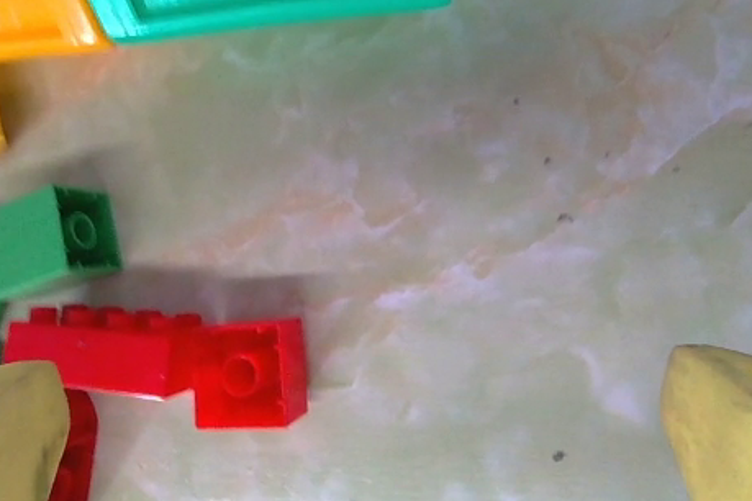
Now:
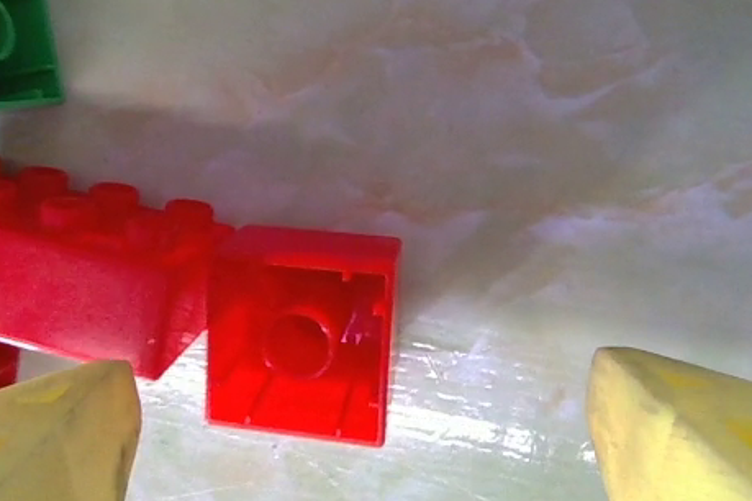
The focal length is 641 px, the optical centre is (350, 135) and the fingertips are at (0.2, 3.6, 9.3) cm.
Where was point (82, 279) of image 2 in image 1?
[128, 350]
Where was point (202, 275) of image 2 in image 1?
[190, 344]
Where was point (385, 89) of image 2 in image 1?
[287, 236]
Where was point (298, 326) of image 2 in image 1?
[240, 365]
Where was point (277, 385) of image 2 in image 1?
[232, 402]
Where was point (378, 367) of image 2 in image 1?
[280, 380]
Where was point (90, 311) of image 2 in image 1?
[133, 369]
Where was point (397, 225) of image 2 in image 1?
[302, 312]
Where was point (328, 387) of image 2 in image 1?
[258, 398]
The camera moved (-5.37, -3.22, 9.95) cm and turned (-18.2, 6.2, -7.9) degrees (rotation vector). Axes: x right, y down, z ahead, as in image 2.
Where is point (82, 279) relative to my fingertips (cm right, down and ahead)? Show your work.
Same point in image 1: (128, 350)
Lens distortion: small
Without the rotation = (128, 350) rotated by (18.2, -6.2, 7.9) degrees = (45, 107)
Parallax in y = 107 − 279 = -172 px
Pixels from centre = 107 − 135 = -28 px
Depth = (focal length × move down − pixels from centre × move ahead) / parallax = (641 × (-3.22) − (-28) × 9.95) / (-172) = (-2064.02 − (-278.6)) / (-172) = -1785.42 / (-172) = 10.4 cm
Right of the camera = (x − centre x) × depth / focal length = (82 − 350) × 10.4 / 641 = -4.3 cm
Down from the camera = (y − centre y) × depth / focal length = (279 − 135) × 10.4 / 641 = 2.3 cm
From the fingertips = (right, down, depth) − fingertips = (-4.3, 2.3, 10.4) − (0.2, 3.6, 9.3) = (-4.5, -1.3, 1.1) cm
Would closing now pinch that exact spot? maybe
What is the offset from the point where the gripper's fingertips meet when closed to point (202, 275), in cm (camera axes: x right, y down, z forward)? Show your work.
Same point in image 1: (190, 344)
Lens distortion: small
Without the rotation = (190, 344) rotated by (18.2, -6.2, 7.9) degrees = (109, 109)
Parallax in y = 109 − 275 = -166 px
Pixels from centre = 109 − 135 = -26 px
Depth = (focal length × move down − pixels from centre × move ahead) / parallax = (641 × (-3.22) − (-26) × 9.95) / (-166) = (-2064.02 − (-258.7)) / (-166) = -1805.32 / (-166) = 10.9 cm
Right of the camera = (x − centre x) × depth / focal length = (202 − 350) × 10.9 / 641 = -2.5 cm
Down from the camera = (y − centre y) × depth / focal length = (275 − 135) × 10.9 / 641 = 2.4 cm
From the fingertips = (right, down, depth) − fingertips = (-2.5, 2.4, 10.9) − (0.2, 3.6, 9.3) = (-2.7, -1.2, 1.6) cm
Would closing now pinch that exact spot? no
